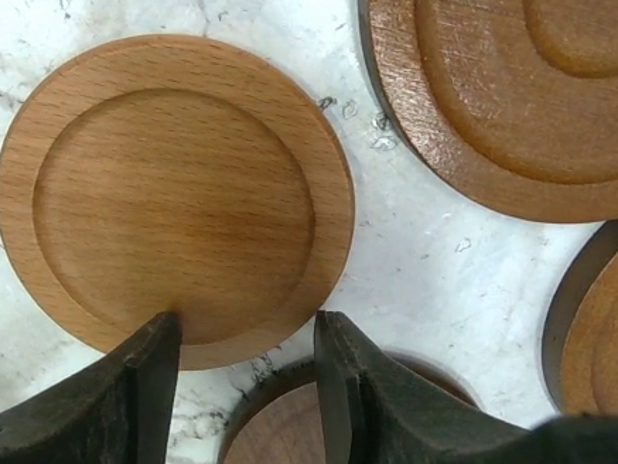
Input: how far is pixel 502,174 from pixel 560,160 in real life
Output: around 1.5 cm
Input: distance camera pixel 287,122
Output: around 12.9 cm
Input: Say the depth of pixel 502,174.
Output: around 13.7 cm
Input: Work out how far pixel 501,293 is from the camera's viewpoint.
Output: around 16.3 cm
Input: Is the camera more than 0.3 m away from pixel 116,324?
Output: no
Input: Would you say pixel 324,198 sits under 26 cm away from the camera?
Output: yes
